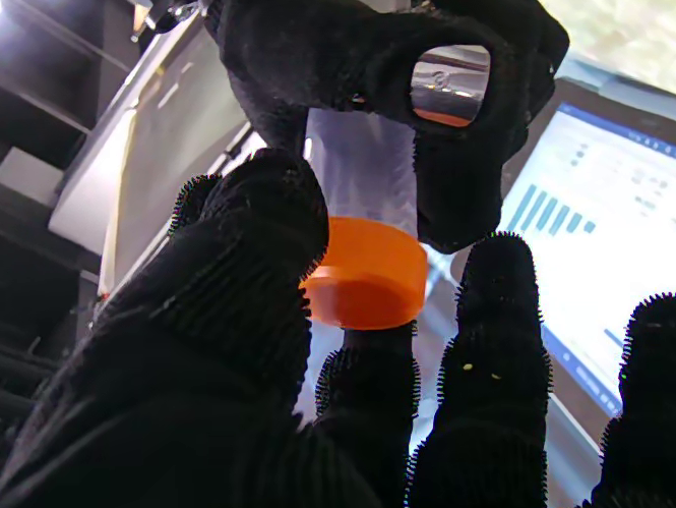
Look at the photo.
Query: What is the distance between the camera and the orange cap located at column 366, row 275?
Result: 12.7cm
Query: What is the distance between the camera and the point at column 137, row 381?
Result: 6.5cm
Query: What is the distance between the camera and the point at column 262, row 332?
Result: 7.4cm
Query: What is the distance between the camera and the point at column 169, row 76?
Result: 239.9cm
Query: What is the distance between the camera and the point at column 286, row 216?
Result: 9.1cm
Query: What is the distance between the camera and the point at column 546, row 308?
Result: 74.6cm
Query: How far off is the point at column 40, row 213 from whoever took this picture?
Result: 357.3cm
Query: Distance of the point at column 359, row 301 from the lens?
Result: 13.2cm
